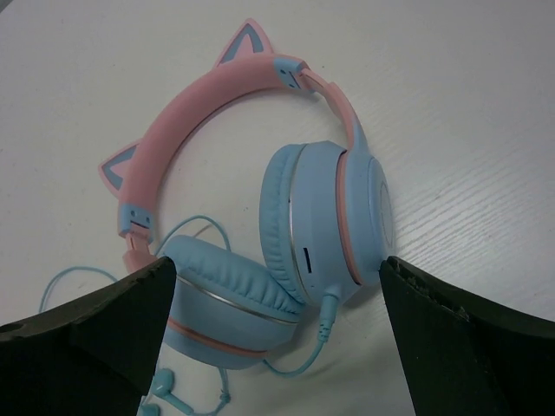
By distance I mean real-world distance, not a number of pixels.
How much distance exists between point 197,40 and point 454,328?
29.8cm

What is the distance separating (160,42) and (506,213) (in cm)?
30.8

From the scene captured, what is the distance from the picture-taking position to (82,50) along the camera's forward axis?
13.91 inches

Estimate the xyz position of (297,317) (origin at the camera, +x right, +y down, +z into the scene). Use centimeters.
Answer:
(0.9, 5.5, 17.3)

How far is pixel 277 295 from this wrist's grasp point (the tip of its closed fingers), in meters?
0.024

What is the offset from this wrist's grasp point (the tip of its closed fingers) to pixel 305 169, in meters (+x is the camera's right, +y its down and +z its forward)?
(0.014, -0.041, 0.005)

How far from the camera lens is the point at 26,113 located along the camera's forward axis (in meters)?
0.366

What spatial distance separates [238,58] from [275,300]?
17.2 cm

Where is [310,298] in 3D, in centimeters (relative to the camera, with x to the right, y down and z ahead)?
(1.5, 4.2, 15.8)

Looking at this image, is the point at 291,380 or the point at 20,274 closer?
the point at 291,380

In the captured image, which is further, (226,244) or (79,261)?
(79,261)

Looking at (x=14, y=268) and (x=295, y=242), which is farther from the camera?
(x=14, y=268)

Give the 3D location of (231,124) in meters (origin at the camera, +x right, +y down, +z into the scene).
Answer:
(-0.036, -0.064, 0.261)

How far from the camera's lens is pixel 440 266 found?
0.606 feet

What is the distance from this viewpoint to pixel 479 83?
0.199 metres

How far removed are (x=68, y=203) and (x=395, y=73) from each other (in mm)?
295

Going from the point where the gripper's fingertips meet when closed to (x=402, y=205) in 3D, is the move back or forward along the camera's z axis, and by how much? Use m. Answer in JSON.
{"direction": "forward", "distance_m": 0.052}

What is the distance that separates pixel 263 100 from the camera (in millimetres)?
255

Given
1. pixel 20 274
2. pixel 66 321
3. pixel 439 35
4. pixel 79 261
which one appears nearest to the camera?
pixel 66 321

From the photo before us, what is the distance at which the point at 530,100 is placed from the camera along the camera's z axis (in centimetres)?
18.7

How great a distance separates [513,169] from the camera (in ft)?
0.598

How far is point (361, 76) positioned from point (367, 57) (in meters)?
0.015

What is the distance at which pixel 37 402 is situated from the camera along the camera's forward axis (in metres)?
0.066

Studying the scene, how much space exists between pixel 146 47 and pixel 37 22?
187 mm

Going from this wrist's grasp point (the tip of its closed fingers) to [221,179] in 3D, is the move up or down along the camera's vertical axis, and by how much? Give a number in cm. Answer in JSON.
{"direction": "up", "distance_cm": 4.5}

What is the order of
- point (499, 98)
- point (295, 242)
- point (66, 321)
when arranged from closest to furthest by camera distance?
point (66, 321) → point (295, 242) → point (499, 98)

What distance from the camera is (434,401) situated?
3.90 inches
